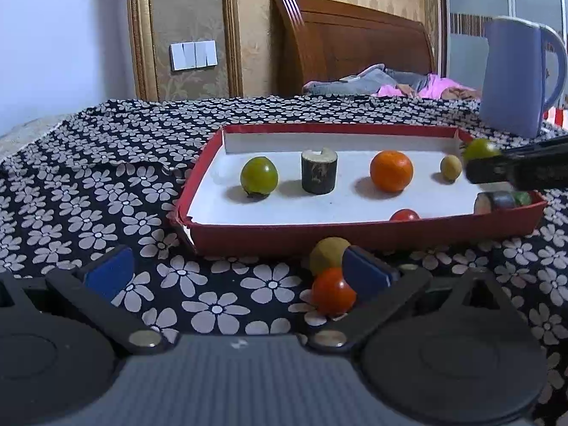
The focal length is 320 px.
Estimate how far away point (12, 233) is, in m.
0.242
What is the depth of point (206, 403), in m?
0.043
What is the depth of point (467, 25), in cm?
252.8
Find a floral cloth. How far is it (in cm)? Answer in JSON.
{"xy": [100, 182], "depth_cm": 33.9}
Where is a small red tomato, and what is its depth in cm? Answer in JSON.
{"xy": [334, 297], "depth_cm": 15.6}
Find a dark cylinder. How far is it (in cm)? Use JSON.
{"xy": [317, 167], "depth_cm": 27.8}
